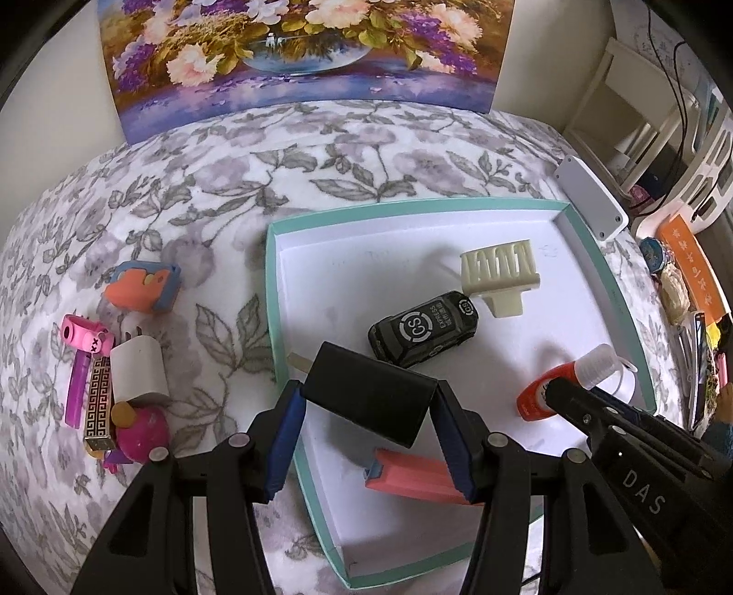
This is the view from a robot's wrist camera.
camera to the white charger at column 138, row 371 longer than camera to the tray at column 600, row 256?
no
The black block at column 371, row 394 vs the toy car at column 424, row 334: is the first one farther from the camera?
no
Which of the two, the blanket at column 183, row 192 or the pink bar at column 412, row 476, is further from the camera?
Comparing the blanket at column 183, row 192 with the pink bar at column 412, row 476, the object at greater depth is the blanket.
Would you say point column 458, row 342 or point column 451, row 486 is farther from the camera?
Between point column 458, row 342 and point column 451, row 486, the object deeper in the scene is point column 458, row 342.
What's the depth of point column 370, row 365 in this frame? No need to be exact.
The distance between the lens and point column 370, row 365 is 0.11m.
